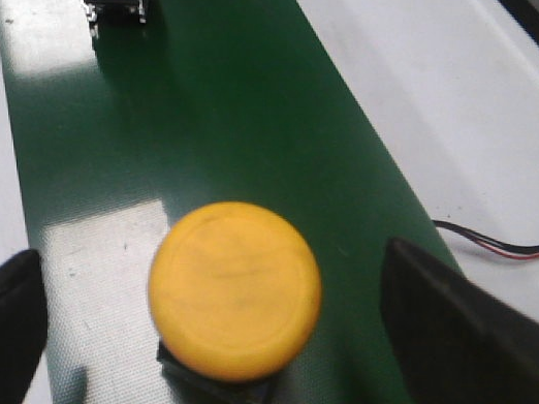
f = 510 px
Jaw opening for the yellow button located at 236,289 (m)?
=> 0.039m
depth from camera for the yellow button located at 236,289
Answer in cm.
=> 11.3cm
